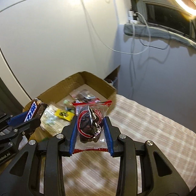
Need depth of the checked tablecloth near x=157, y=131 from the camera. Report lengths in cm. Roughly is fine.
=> 20 centimetres
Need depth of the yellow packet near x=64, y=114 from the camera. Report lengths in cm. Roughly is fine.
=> 22 centimetres
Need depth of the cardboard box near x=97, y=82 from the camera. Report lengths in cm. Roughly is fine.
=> 29 centimetres
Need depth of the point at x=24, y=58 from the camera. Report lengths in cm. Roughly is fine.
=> 20 centimetres
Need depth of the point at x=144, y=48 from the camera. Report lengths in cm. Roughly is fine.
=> 47 centimetres
